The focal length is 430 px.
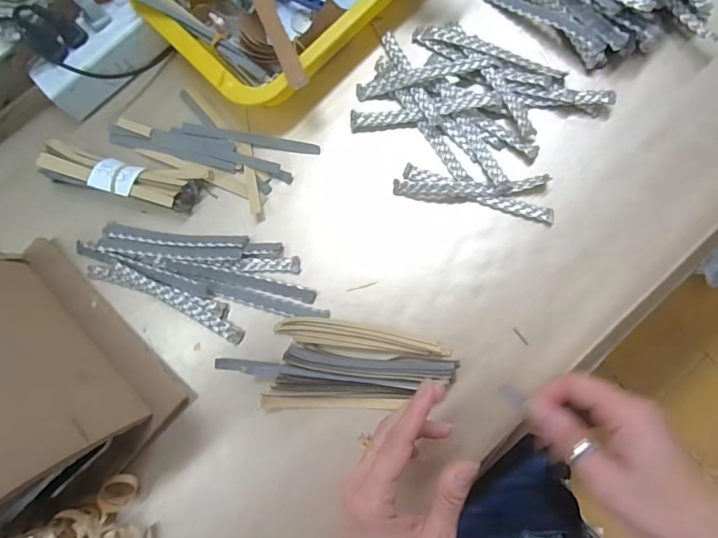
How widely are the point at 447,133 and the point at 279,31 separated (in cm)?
17.2

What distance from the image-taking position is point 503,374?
1.128 ft

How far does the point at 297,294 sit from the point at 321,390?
0.276 feet

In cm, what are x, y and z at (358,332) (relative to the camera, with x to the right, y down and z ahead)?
(0.0, 5.5, 37.0)

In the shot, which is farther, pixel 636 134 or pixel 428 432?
pixel 636 134

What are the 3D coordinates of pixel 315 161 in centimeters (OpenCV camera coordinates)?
(-3.9, -9.9, 39.7)

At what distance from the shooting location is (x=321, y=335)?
14.64 inches

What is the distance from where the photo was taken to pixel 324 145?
40.0 cm

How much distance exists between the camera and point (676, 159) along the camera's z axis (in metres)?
0.349

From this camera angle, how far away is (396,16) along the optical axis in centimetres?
41.0

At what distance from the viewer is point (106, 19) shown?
407 millimetres

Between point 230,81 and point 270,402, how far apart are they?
0.275 meters

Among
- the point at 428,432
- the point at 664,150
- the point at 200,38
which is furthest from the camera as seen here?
the point at 200,38

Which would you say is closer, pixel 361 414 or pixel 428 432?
pixel 428 432

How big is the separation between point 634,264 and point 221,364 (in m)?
0.356

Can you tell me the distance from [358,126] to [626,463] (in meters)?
0.328

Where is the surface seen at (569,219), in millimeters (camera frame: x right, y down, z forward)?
(180, -42, 354)

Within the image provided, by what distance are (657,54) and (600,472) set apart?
1.181 ft

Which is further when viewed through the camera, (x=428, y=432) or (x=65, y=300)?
(x=65, y=300)

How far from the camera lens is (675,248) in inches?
13.17

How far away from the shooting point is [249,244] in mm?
386

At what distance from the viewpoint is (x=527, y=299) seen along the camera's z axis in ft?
1.153

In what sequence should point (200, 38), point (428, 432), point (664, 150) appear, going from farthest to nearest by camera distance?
point (200, 38) > point (664, 150) > point (428, 432)
